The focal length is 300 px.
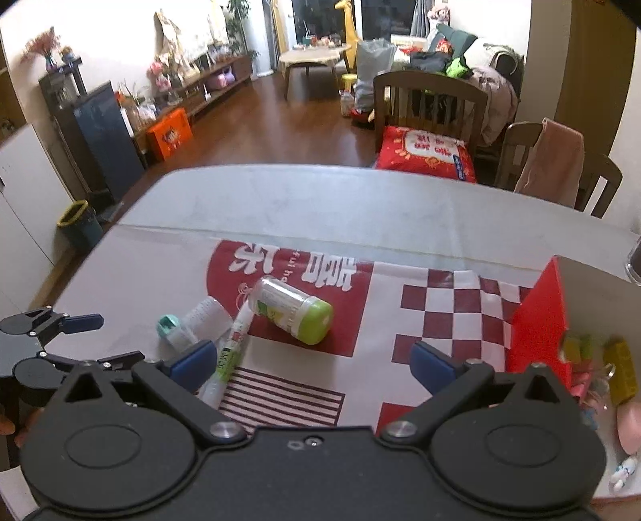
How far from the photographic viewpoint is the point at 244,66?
10.804 ft

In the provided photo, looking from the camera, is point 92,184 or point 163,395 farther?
point 92,184

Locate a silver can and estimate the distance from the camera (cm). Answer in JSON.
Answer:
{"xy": [206, 317], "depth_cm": 28.1}

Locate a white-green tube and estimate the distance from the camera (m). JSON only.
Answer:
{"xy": [230, 353], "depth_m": 0.276}

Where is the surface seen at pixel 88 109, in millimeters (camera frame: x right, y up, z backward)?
(-1551, 1047, -1363)

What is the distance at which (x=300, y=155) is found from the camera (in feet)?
6.478

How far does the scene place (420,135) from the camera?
0.961 metres

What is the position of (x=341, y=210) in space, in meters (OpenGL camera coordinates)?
(0.031, 0.072, -0.426)

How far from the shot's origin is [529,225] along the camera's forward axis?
0.384 metres

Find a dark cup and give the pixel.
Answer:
(634,261)

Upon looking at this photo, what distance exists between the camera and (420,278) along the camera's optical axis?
1.098ft

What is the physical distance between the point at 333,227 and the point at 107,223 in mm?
1971

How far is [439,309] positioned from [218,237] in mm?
307

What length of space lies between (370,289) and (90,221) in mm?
1863

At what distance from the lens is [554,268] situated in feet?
0.672

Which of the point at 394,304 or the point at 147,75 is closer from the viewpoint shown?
the point at 394,304

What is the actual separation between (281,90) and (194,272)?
11.334ft

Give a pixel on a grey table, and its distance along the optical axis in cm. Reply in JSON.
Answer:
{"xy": [321, 201], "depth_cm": 44.5}

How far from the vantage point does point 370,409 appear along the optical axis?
24.2 centimetres

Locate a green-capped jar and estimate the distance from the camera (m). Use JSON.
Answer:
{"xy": [293, 315], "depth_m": 0.272}

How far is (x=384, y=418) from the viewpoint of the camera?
235mm

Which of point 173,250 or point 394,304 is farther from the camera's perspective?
point 173,250

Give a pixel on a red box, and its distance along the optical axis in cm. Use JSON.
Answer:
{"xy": [540, 325], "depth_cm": 20.7}
